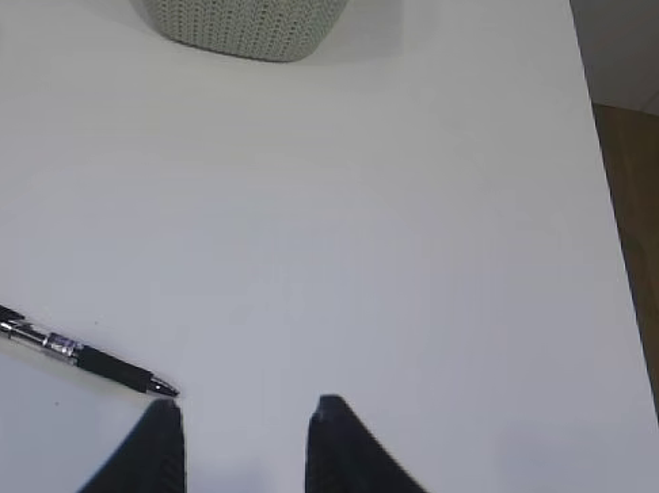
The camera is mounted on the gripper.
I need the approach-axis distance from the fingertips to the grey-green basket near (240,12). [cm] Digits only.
35.0
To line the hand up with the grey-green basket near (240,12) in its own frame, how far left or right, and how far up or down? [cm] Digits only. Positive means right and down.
[0.6, -5.1]
